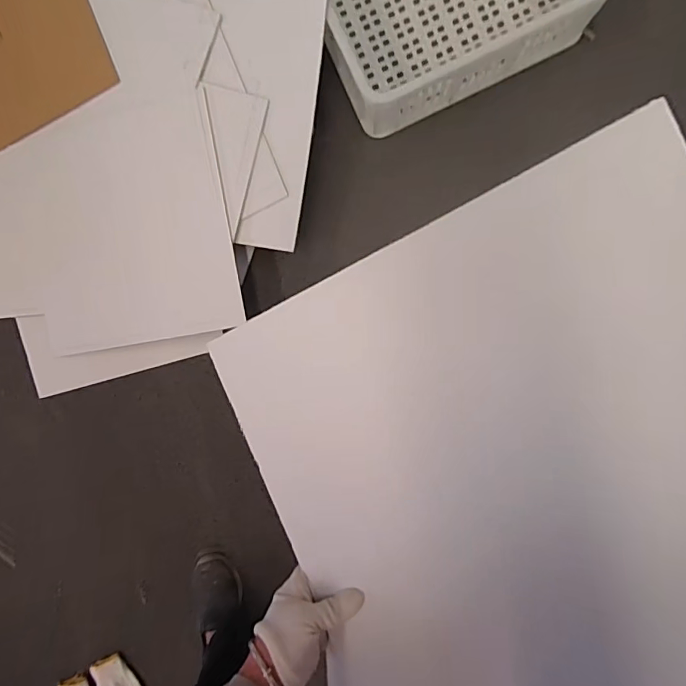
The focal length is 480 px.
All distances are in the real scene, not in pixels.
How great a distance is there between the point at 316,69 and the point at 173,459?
2.347 feet

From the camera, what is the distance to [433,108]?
2.744ft

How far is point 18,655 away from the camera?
94.3cm

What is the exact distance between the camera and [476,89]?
853 mm

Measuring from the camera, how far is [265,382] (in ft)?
1.477

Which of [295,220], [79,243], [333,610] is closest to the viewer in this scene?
[333,610]

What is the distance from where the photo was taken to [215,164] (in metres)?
0.804

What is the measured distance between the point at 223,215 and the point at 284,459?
0.499 m

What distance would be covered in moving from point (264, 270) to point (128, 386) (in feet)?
1.134

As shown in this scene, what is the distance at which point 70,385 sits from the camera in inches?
35.21

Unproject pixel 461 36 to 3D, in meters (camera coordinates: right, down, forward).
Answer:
(0.201, -0.523, 0.849)

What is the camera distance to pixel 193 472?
890mm

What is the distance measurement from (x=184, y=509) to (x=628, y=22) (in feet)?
4.139

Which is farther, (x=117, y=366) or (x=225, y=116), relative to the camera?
(x=117, y=366)

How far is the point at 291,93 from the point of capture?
756 mm

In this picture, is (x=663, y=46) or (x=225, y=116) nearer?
(x=225, y=116)

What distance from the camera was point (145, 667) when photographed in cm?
90.6

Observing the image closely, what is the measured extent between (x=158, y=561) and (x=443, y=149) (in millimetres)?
950

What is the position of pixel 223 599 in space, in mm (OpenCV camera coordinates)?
(-231, 495, 886)

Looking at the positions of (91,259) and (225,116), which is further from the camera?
(91,259)

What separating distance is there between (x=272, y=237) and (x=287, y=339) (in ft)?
1.308

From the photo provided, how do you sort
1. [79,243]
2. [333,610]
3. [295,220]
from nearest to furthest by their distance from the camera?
[333,610] < [295,220] < [79,243]

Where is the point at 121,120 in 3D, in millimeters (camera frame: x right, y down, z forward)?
(-385, -385, 834)
